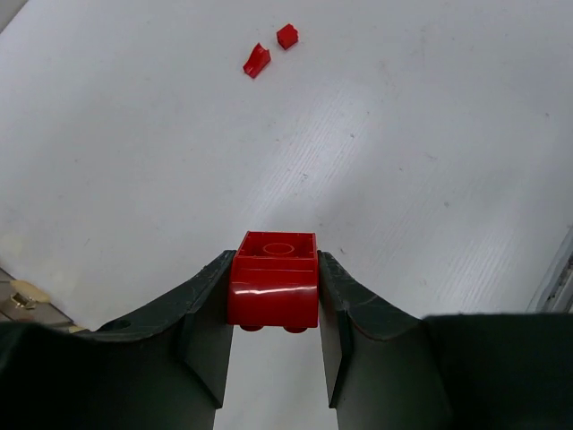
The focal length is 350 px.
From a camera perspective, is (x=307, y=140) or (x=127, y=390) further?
(x=307, y=140)

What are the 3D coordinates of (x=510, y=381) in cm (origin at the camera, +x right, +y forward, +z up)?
(1.9, 3.0, -1.4)

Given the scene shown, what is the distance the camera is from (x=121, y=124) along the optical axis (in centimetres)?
41.1

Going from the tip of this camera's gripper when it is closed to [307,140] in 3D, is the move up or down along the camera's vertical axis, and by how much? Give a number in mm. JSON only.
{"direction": "up", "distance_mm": 105}

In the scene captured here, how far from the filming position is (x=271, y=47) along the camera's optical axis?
0.415m

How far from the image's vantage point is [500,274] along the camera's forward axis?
0.351m

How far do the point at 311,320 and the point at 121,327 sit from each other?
7.0cm

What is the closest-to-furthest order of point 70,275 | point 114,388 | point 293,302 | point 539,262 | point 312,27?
point 114,388 < point 293,302 < point 539,262 < point 70,275 < point 312,27

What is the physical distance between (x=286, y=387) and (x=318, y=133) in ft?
0.881

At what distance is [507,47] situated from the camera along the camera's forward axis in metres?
0.395

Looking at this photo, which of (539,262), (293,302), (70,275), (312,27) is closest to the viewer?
(293,302)

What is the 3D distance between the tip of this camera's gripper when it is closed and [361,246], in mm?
231

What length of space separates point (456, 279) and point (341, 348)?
0.326 m

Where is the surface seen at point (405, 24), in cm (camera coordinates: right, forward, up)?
(13.7, 40.9, 23.0)

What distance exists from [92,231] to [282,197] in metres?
0.216

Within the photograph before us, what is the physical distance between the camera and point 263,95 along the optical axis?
0.405m

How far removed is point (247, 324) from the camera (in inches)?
4.96

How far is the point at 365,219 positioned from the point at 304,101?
0.152 metres

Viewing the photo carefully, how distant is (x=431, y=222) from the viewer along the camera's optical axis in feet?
1.197

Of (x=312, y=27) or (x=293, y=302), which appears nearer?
(x=293, y=302)

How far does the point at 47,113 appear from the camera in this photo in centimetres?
42.1

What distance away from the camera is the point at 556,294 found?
34.3cm

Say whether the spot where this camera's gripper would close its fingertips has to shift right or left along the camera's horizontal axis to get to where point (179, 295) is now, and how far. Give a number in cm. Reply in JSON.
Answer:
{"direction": "left", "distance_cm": 2.4}

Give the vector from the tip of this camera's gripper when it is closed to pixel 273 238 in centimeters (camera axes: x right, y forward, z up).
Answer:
(-0.1, 1.2, 0.8)

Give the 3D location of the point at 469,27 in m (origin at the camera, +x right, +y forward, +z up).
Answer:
(0.210, 0.402, 0.224)

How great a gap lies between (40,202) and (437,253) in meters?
0.444

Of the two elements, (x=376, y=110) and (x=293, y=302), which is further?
(x=376, y=110)
